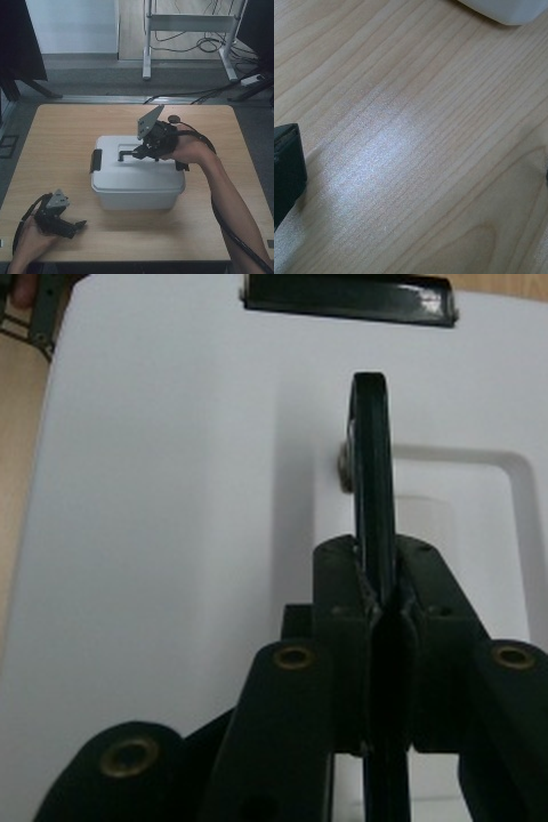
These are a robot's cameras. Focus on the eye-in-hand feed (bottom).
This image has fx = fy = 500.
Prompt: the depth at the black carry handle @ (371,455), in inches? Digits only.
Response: 4.0

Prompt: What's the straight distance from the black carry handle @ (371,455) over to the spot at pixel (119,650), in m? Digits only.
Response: 0.079

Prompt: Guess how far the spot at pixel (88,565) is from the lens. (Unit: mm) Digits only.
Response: 138

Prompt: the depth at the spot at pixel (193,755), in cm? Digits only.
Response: 6.4

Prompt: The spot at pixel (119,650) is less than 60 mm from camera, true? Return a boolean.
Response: false

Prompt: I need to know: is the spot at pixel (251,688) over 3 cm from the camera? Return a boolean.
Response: true

